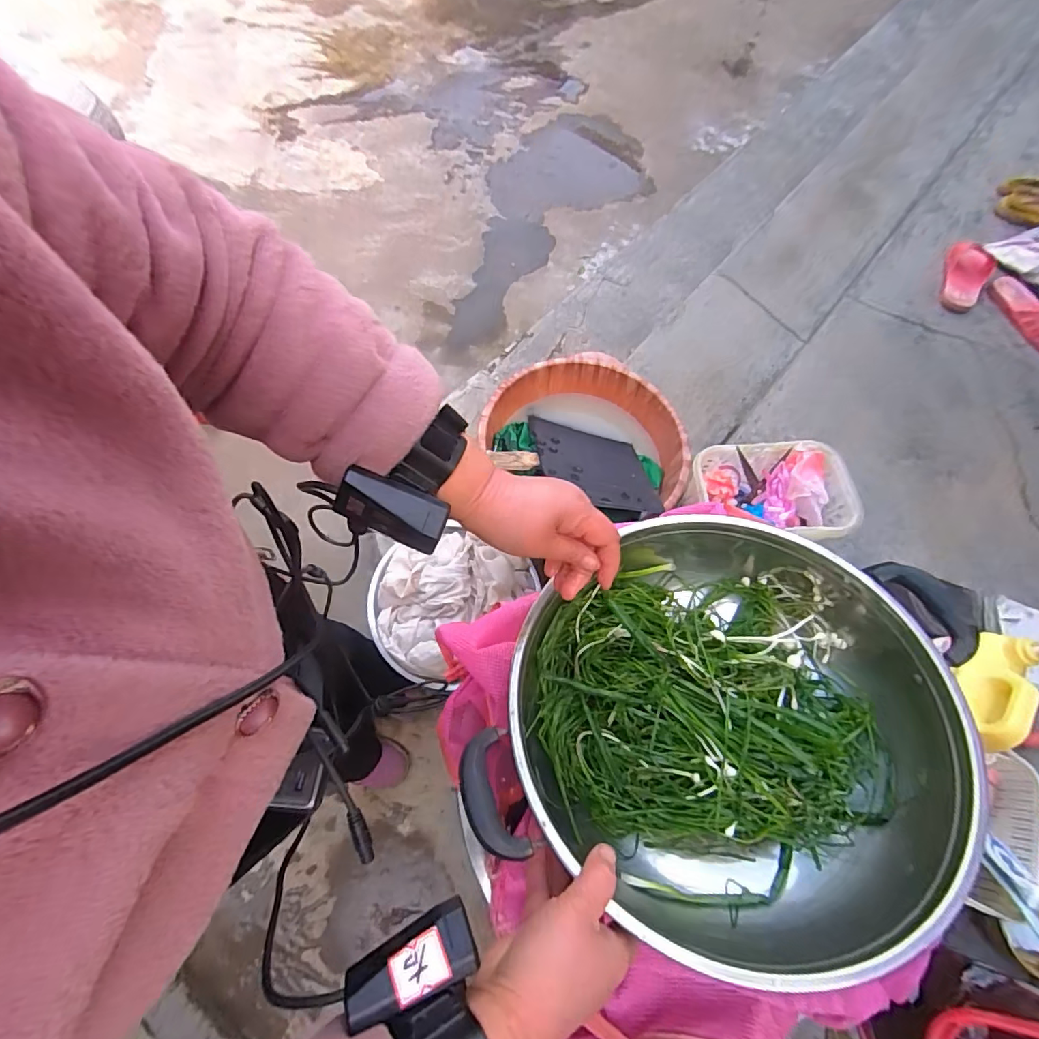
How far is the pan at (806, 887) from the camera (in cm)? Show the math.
Edge pixels: (442, 750), (982, 750)
Real span across the line of sight ≈ 44.6 cm
Span in pixels = 982 − 442 = 540 px
Focal length ≈ 510 px
Distance = focal length × real span / span in pixels = 510 × 44.6 / 540 = 42.1 cm
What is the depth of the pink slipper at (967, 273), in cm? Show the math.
Edge pixels: (963, 241), (963, 313)
Real span across the line of sight ≈ 15.9 cm
Span in pixels = 313 − 241 = 72 px
Distance = focal length × real span / span in pixels = 510 × 15.9 / 72 = 112.6 cm
